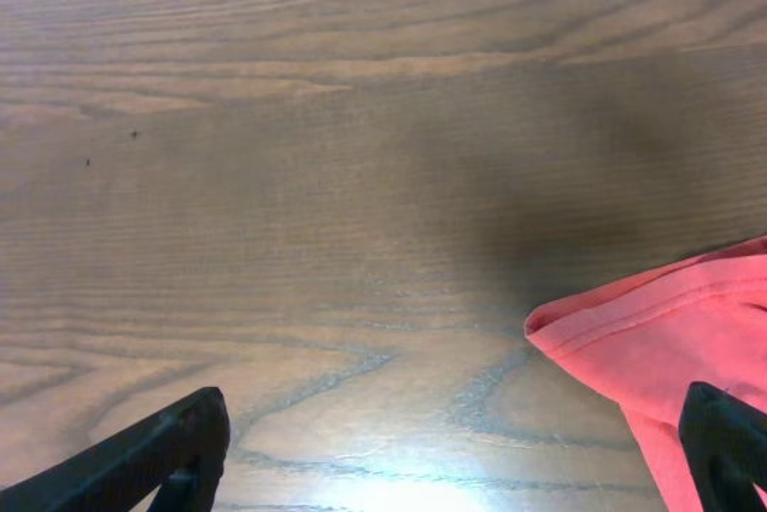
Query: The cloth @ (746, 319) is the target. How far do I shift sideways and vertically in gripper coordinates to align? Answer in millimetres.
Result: 151 millimetres right, 57 millimetres down
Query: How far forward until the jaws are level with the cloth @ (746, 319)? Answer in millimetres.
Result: About 129 millimetres
